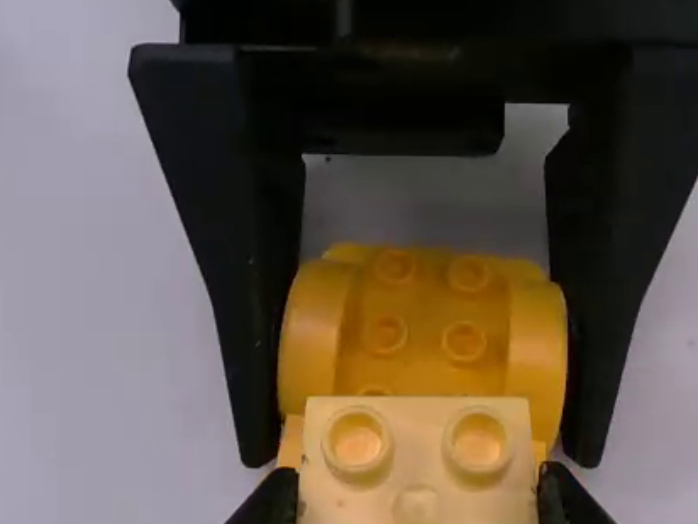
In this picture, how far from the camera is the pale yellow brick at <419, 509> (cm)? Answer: approx. 8.6 cm
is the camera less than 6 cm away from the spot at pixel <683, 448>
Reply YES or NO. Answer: NO
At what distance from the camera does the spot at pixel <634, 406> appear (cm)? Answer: approx. 14.7 cm
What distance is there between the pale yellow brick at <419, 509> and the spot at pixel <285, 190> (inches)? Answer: approx. 3.0 in
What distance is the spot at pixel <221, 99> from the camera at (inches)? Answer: approx. 4.5 in
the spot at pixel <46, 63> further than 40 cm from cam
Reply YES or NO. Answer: NO
